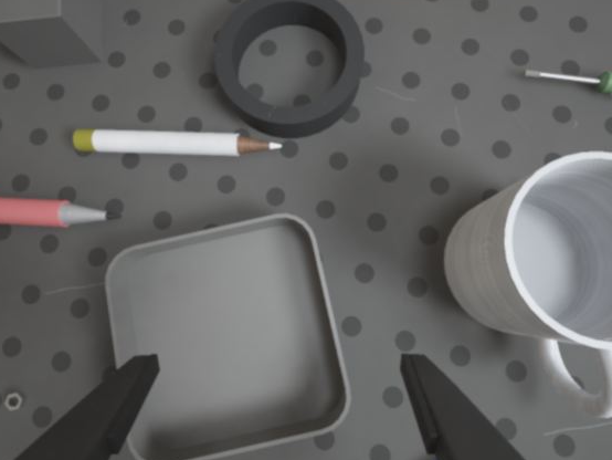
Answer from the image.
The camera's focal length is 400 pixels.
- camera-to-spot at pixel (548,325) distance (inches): 7
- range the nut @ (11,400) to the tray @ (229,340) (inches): 6
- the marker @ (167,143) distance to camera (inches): 11
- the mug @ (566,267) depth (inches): 10
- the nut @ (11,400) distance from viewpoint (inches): 10
